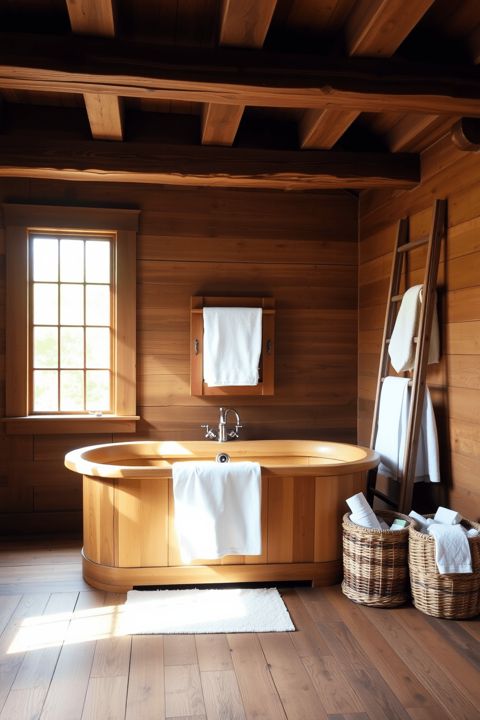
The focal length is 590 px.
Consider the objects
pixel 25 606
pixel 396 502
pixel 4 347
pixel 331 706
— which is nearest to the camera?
pixel 331 706

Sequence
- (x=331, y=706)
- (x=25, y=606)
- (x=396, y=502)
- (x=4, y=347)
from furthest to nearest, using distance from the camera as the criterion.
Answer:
(x=4, y=347) > (x=396, y=502) > (x=25, y=606) > (x=331, y=706)

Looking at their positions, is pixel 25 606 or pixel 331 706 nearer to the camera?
pixel 331 706

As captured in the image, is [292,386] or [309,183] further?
[292,386]

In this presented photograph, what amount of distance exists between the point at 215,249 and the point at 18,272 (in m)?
1.27

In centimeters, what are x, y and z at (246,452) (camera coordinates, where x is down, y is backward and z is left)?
(59, -375, -4)

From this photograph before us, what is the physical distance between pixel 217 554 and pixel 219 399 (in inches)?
52.7

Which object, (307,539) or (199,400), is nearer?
(307,539)

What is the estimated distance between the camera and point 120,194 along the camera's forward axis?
12.6 ft

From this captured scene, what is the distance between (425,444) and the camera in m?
3.06

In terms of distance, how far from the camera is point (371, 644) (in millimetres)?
2318

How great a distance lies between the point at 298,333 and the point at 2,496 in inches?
87.0

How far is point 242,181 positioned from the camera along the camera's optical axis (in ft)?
10.6

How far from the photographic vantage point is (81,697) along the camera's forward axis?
6.42 ft

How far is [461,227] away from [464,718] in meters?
2.08

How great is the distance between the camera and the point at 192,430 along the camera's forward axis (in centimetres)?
395

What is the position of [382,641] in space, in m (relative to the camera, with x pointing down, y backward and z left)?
(1.13, -2.34, -0.57)

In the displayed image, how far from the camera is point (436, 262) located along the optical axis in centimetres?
300

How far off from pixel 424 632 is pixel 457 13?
2.41 meters

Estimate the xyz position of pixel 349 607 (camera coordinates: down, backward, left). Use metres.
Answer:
(1.14, -2.70, -0.50)

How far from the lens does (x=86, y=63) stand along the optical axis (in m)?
2.10

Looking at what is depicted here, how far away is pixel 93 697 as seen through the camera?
1960 mm

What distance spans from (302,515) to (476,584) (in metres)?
0.84
